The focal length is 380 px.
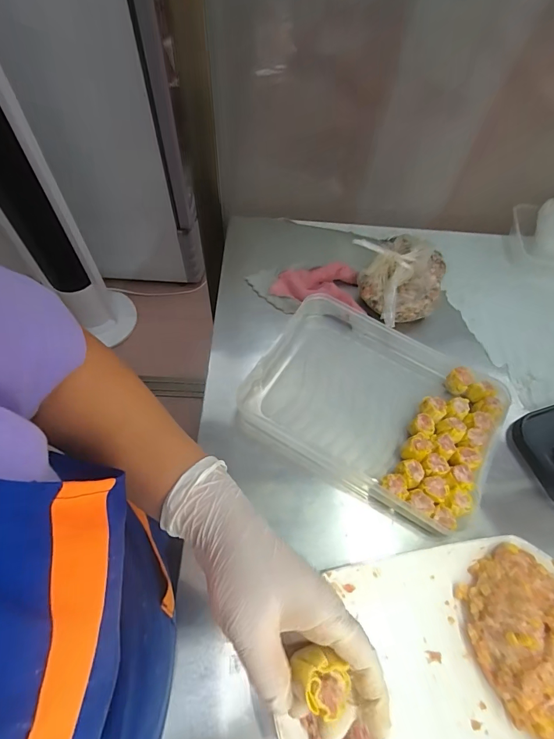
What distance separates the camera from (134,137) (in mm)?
1047

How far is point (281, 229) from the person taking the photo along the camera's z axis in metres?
0.69

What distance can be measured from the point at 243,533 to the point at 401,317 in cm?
43.8

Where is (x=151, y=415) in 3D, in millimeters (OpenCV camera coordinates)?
(-89, 33, 268)

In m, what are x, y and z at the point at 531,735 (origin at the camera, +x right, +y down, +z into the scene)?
(0.228, 0.328, 0.339)

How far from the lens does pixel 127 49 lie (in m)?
0.72

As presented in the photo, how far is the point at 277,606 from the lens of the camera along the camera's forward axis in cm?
20.3

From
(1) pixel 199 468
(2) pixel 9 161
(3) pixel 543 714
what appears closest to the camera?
(1) pixel 199 468

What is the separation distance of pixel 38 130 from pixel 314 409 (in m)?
1.15

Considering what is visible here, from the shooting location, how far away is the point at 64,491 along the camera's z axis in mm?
179

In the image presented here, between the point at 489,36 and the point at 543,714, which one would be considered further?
the point at 489,36

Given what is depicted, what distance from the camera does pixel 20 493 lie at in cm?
15.8

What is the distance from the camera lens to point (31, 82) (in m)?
0.91

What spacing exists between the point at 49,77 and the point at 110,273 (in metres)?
0.75

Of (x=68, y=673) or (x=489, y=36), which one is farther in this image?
(x=489, y=36)

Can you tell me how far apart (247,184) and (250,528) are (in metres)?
0.75

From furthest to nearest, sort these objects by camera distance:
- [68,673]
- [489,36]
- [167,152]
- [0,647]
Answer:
[167,152]
[489,36]
[68,673]
[0,647]

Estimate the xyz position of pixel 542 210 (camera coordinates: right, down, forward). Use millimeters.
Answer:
(468, -280, 667)

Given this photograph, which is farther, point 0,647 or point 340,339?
point 340,339

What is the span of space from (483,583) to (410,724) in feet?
0.47

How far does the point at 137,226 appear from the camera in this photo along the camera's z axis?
4.512 ft

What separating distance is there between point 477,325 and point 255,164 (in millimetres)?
525

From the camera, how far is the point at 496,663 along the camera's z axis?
0.35m
